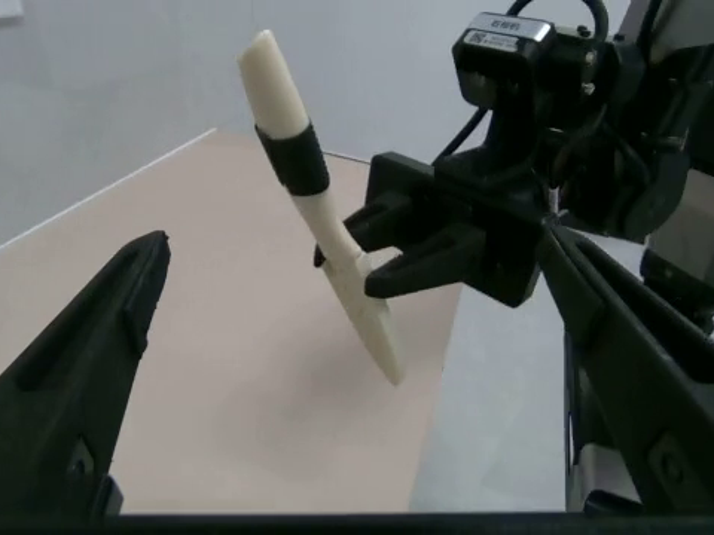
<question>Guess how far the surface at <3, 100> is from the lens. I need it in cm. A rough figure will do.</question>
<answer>59 cm</answer>
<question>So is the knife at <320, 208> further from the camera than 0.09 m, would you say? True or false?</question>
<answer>true</answer>
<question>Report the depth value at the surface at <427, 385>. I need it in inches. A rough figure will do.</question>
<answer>21 in</answer>
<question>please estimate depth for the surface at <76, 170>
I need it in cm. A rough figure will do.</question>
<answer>73 cm</answer>
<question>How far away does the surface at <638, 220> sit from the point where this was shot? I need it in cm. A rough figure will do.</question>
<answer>33 cm</answer>
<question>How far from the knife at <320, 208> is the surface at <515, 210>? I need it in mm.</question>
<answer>115 mm</answer>
